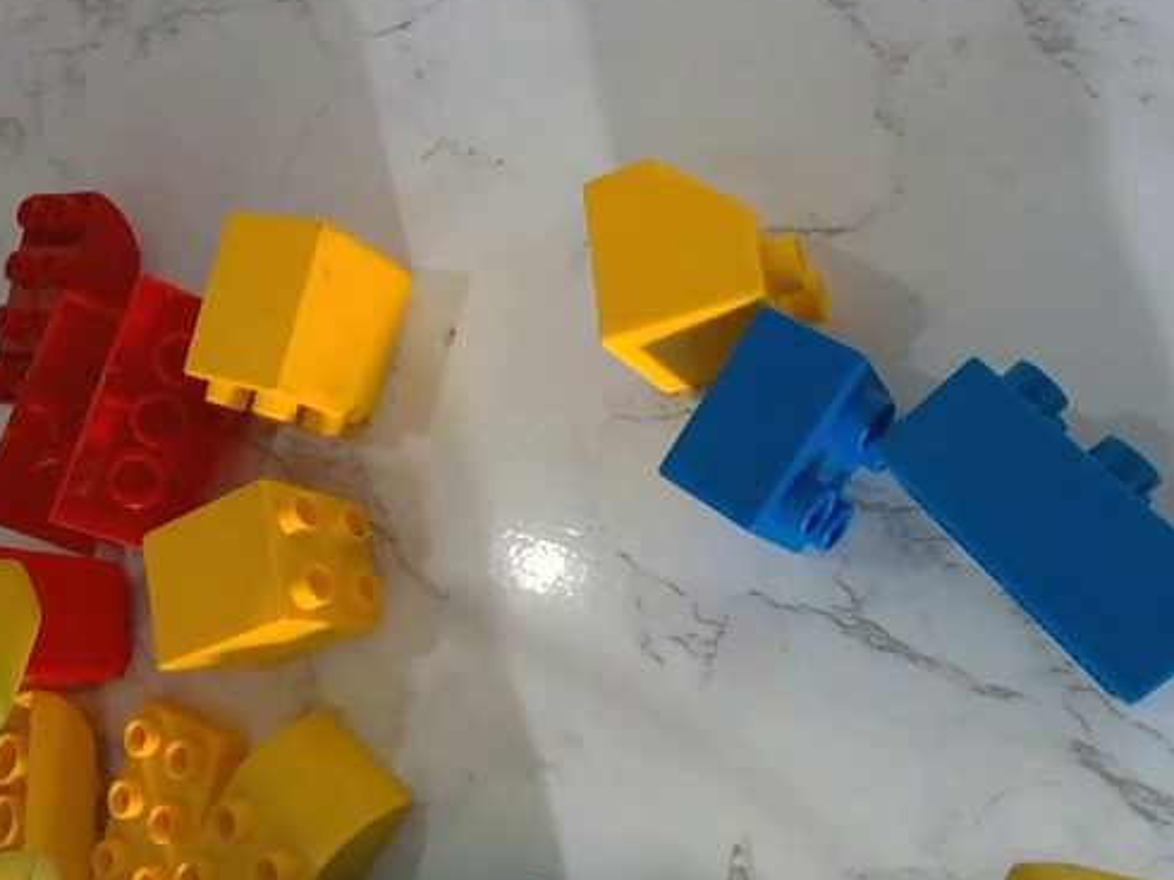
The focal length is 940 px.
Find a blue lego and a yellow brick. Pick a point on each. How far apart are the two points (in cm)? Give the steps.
Blue lego: pixel (1139, 596), depth ≈ 11.8 cm
Yellow brick: pixel (300, 316), depth ≈ 19.9 cm
Difference across the image ≈ 13.7 cm
Depth difference = 19.9 − 11.8 = 8.1 cm
Total distance = √(difference across the image² + depth difference²) = √(13.7² + 8.1²) = 15.9 cm
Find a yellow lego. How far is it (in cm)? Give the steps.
Position in the image: (682, 261)
Edge pixels: (599, 309), (756, 224)
Span in pixels = √((756 − 599)² + (309 − 224)²) = 179 px
Real span ≈ 2.9 cm
Distance from the camera = focal length × real span ÷ span in pixels = 940 × 2.9 ÷ 179 = 15.2 cm
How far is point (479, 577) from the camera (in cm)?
20.5
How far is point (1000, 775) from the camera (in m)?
0.151
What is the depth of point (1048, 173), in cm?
15.9
